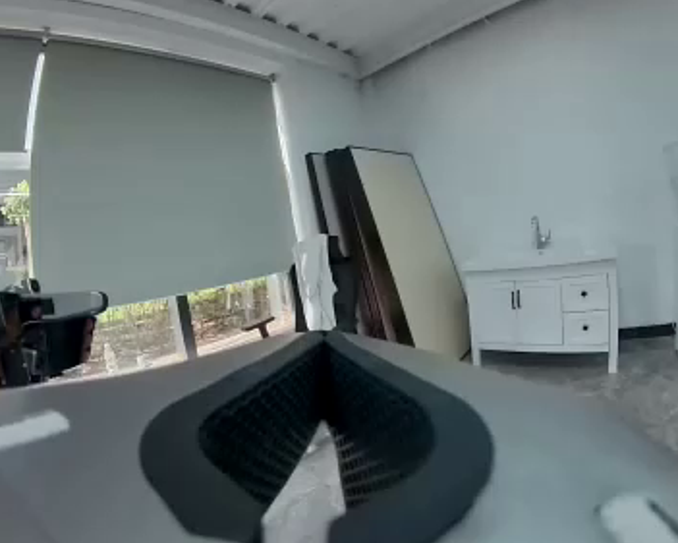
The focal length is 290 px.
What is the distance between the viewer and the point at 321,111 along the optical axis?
236.1cm

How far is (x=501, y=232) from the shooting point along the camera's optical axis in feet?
7.51

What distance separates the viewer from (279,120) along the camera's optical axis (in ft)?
7.28

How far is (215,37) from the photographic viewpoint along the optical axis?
1.59 m

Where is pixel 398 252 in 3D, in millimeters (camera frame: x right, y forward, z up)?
(436, 2123, 132)

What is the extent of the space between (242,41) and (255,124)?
2.285 ft

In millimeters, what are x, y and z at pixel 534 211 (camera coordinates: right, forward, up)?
(1564, 2061, 402)

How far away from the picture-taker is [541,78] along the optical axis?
1.69 m

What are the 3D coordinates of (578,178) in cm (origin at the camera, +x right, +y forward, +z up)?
(181.6, 176.5, 58.5)

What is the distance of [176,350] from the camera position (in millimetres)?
1955

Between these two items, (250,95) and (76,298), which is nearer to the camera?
(76,298)

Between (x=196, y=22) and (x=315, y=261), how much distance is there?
1.92 metres

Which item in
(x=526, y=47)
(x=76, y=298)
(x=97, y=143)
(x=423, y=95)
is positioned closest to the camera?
(x=76, y=298)

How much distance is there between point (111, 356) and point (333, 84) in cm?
294.5

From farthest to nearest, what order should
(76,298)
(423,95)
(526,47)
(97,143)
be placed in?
(423,95)
(526,47)
(97,143)
(76,298)

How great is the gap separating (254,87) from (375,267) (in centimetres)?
180.4

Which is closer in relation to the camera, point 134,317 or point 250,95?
point 134,317

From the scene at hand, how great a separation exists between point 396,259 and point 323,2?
2102 mm

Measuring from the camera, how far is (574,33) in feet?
4.53

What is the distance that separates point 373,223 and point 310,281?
23.82 inches

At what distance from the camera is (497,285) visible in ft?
6.42

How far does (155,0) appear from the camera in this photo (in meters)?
1.16
